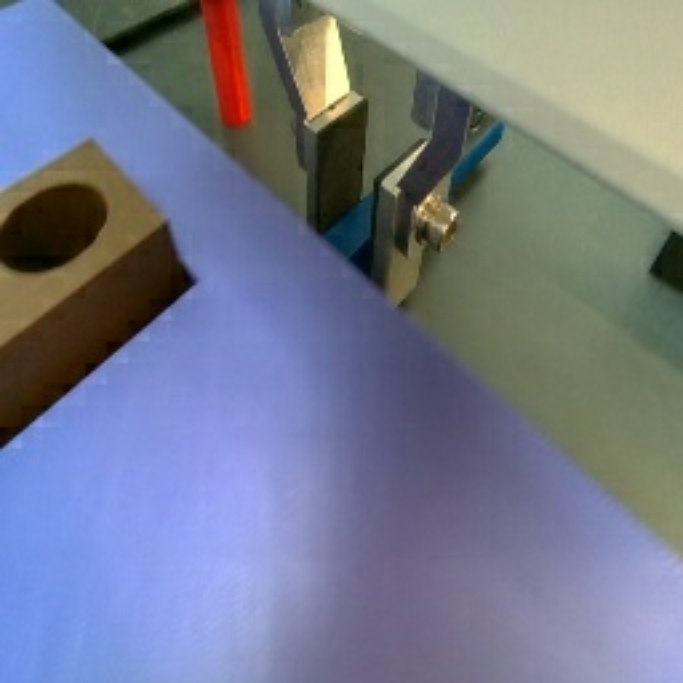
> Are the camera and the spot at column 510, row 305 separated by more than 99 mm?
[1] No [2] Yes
[2]
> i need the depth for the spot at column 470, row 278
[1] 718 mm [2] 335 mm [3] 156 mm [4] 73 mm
[3]
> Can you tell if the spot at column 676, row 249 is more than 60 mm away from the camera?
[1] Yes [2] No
[1]
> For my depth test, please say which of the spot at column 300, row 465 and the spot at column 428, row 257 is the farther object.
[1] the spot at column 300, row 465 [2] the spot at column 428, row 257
[2]
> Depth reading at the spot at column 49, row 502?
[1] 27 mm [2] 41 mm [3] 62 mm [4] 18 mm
[3]
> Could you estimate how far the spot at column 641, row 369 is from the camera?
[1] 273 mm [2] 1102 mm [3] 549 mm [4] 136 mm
[4]
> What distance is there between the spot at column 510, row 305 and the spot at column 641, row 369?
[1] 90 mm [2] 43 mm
[2]
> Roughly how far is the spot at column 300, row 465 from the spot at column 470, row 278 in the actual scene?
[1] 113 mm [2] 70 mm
[1]
